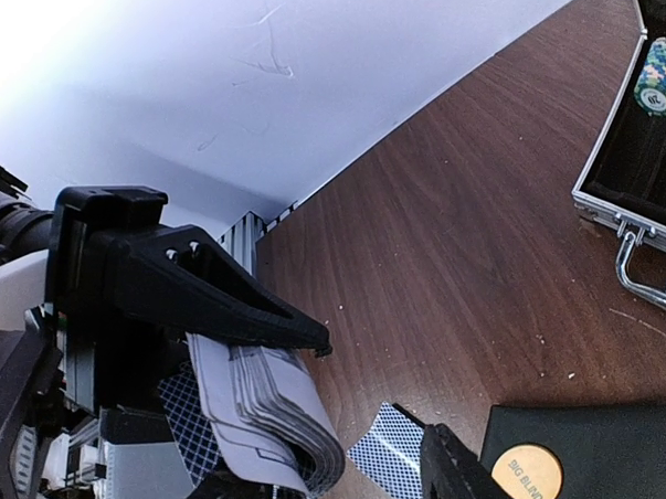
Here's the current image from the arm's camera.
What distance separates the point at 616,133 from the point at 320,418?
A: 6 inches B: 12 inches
B
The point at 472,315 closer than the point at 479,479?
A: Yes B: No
B
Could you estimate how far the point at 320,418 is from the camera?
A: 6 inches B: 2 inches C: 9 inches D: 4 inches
D
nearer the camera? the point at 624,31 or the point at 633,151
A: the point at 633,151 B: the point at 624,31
A
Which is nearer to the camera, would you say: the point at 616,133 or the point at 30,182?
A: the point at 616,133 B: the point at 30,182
A
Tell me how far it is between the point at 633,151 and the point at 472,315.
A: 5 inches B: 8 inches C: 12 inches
B
